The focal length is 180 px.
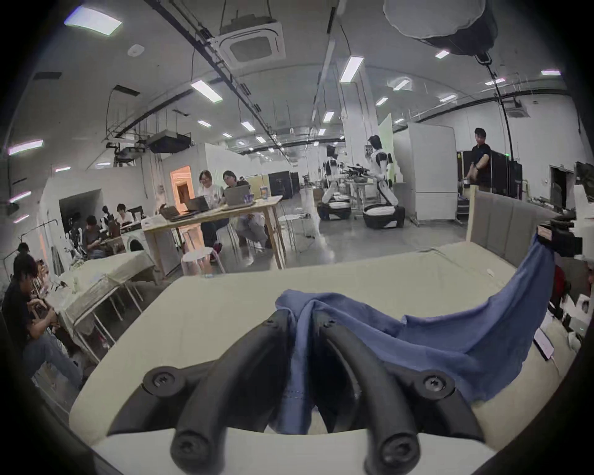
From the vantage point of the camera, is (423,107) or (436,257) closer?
(436,257)

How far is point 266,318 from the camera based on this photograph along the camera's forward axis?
0.588 m

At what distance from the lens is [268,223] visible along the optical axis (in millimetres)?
1677

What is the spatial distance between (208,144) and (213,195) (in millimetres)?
5140

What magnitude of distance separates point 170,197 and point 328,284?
784.9 centimetres

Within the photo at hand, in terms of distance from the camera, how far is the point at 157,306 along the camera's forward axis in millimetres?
668

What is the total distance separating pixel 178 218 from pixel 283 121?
25.830ft

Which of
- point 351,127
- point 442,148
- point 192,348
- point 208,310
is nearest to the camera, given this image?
point 192,348

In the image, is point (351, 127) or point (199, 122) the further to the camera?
point (199, 122)

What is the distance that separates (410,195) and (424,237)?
0.988 meters

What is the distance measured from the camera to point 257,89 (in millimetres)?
5090

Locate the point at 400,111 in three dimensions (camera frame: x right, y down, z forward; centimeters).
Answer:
(487.6, -601.3, 599.9)

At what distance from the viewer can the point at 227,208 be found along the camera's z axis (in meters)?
1.750

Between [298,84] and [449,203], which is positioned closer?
[449,203]

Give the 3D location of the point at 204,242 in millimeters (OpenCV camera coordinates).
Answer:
(-1347, 71, 2328)

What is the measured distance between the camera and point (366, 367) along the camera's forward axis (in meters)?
0.059

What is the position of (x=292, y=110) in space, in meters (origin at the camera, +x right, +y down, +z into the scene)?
(-0.231, -6.080, 6.983)

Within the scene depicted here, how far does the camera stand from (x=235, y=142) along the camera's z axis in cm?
759.3

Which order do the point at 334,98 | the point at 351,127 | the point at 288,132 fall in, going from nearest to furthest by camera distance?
the point at 351,127
the point at 334,98
the point at 288,132

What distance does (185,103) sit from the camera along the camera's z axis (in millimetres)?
4610

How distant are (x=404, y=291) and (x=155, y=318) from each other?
1.085 meters

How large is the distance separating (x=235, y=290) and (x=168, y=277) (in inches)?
75.97

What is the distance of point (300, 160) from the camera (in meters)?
7.757
